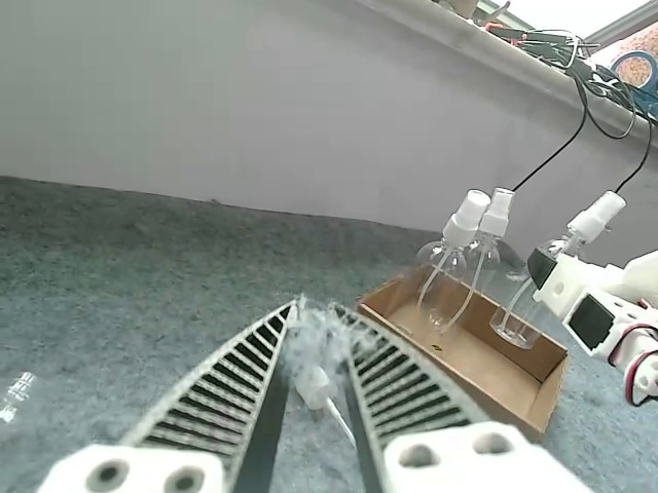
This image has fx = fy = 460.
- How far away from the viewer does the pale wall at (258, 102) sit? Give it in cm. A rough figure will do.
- 46 centimetres.
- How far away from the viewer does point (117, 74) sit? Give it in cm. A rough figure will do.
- 39 centimetres.
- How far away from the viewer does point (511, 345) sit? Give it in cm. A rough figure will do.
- 44 centimetres.
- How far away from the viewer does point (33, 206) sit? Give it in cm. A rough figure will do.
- 38 centimetres.
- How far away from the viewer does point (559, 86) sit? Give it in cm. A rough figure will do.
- 57 centimetres.
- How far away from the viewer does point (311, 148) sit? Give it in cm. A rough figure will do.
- 51 centimetres.
